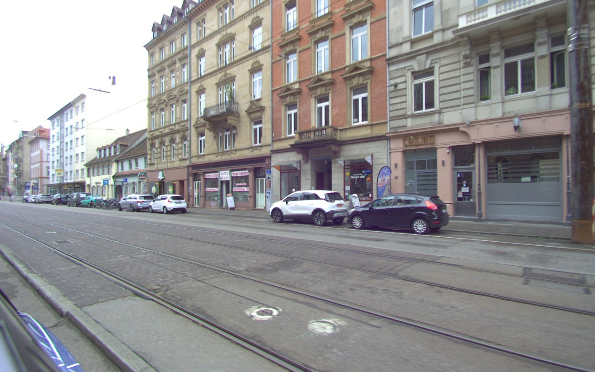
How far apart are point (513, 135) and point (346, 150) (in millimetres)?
8056

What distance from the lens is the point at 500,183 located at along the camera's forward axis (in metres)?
13.5

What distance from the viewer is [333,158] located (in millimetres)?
18826

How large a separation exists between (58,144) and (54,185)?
349 inches

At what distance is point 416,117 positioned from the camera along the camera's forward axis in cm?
1562

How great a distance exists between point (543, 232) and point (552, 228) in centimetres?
80

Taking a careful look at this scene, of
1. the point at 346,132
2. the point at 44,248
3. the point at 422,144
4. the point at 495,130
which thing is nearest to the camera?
the point at 44,248

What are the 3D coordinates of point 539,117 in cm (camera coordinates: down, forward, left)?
(-258, 1223, -976)

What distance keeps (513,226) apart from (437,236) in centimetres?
415

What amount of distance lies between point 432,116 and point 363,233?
8411 mm

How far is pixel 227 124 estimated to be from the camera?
2626 cm

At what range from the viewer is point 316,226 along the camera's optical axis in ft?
41.7

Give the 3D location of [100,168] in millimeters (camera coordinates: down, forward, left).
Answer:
(-2459, 47369, 29460)

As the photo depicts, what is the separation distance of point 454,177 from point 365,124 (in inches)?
213

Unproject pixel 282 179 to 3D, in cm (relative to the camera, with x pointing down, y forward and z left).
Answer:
(-38, 2261, 75)

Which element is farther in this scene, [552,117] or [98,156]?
[98,156]

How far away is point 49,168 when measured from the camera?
256 ft

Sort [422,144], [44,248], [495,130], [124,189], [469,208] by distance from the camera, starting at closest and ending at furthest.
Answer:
1. [44,248]
2. [495,130]
3. [469,208]
4. [422,144]
5. [124,189]

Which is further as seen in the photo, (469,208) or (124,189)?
(124,189)

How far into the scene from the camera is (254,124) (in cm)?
2482

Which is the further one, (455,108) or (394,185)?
(394,185)

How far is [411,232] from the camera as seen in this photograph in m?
10.3

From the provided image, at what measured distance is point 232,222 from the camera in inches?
595
